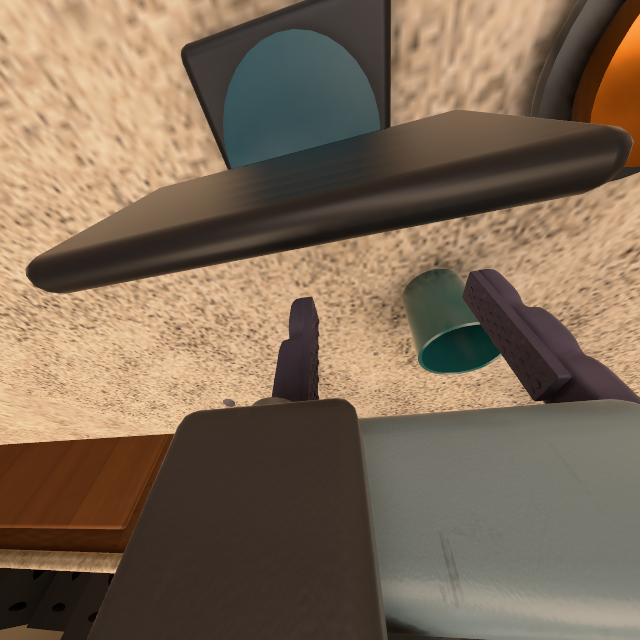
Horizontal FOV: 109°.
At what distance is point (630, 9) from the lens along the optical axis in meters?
0.101

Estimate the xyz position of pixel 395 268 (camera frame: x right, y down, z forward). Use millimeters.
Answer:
(75, -51, 224)

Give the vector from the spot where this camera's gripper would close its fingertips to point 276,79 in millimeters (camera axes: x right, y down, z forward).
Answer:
(-20, -114, -5)

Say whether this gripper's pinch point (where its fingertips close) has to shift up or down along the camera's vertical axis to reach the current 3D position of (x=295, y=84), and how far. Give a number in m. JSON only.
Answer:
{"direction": "up", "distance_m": 0.112}

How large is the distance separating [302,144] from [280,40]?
3.9cm

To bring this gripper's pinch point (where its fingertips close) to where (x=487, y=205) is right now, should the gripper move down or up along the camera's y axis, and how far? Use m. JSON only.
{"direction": "up", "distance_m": 0.018}

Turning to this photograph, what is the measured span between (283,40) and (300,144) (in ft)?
0.128

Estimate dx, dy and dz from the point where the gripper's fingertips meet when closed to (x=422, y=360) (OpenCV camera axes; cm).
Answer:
(9.3, 4.3, 8.4)

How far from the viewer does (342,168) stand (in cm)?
6.2

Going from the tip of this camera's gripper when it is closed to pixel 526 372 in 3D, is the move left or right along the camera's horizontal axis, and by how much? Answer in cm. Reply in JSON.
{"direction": "right", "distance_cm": 7.1}

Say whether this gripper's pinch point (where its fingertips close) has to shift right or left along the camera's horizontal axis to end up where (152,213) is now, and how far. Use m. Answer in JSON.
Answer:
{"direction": "left", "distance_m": 0.053}

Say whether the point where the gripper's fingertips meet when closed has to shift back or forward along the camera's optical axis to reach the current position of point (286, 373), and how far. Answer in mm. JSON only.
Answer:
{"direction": "back", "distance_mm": 36}

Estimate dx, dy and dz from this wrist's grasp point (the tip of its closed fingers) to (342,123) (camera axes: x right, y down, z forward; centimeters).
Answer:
(1.4, -10.1, 0.6)

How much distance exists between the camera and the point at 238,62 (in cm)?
11.9

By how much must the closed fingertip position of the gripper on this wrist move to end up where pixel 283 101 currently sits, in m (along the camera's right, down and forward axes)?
(-0.018, -0.108, 0.000)

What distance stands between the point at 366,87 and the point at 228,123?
0.077 metres

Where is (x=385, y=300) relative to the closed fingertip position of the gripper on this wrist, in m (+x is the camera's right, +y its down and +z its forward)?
(0.075, -0.015, 0.134)

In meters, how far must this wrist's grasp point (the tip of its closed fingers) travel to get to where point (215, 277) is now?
0.163

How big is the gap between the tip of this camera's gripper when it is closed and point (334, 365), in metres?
0.239

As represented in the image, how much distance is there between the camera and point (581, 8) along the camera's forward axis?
0.108m
